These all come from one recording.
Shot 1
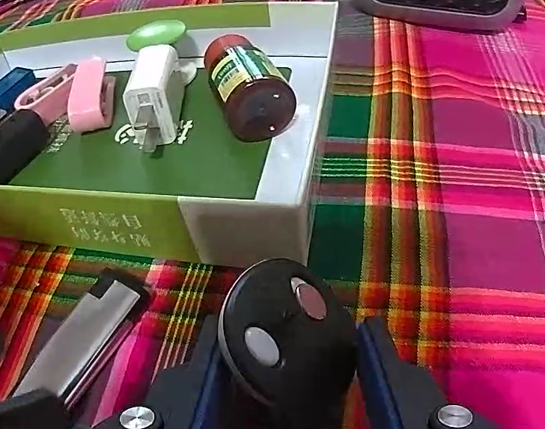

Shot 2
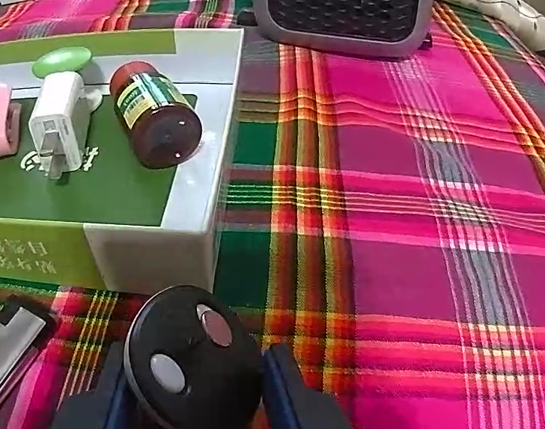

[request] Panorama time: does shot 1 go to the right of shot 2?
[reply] no
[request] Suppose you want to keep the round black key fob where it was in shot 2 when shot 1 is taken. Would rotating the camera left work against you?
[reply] yes
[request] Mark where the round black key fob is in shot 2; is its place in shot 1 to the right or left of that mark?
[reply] right
